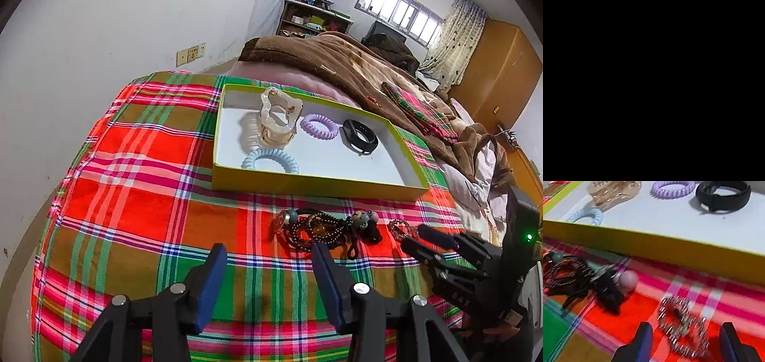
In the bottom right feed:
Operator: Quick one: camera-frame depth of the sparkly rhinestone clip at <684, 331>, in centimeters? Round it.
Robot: 13 cm
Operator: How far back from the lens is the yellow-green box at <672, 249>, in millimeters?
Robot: 152 mm
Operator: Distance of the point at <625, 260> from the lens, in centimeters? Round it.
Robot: 18 cm
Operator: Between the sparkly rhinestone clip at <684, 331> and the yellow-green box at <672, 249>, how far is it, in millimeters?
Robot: 60 mm
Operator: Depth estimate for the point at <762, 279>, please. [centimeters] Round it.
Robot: 13 cm
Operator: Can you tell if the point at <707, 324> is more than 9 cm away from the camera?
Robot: yes
